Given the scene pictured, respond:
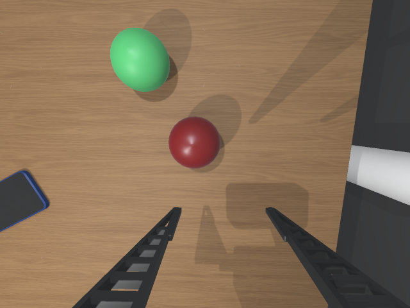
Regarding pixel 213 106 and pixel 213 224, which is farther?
pixel 213 224

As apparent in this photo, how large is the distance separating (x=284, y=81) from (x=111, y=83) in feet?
0.803

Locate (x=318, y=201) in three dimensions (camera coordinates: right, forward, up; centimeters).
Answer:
(17.5, 25.6, -7.3)

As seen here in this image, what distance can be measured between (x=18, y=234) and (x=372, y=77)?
0.931 metres

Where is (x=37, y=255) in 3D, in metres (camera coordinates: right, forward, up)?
(-0.291, 0.288, -0.177)

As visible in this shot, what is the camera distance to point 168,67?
0.197 meters

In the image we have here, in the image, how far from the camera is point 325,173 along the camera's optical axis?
0.815 feet

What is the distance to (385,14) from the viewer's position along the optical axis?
0.465m

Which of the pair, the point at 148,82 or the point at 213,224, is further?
the point at 213,224

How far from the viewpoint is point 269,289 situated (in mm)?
284

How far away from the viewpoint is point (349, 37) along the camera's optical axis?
0.218 meters

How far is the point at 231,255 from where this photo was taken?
0.276 meters

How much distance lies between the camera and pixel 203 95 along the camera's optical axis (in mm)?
236

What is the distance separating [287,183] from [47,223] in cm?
39.7

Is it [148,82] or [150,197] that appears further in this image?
[150,197]

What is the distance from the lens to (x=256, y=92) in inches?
9.17

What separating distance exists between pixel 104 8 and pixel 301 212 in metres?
0.408
